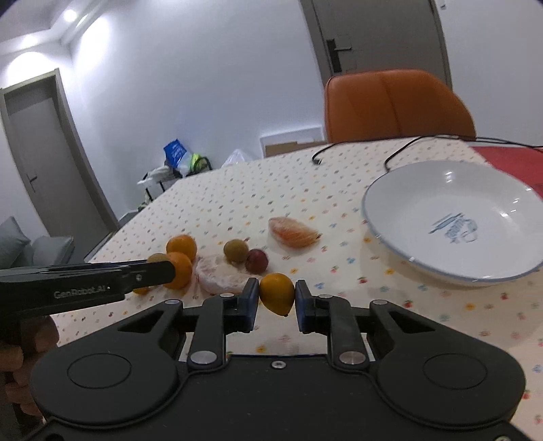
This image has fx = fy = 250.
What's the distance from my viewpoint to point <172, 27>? roughly 1.32 meters
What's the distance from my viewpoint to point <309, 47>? roughly 1.29 meters
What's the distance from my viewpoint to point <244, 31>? roughly 1.29 meters
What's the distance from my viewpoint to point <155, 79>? roughly 1.59 meters
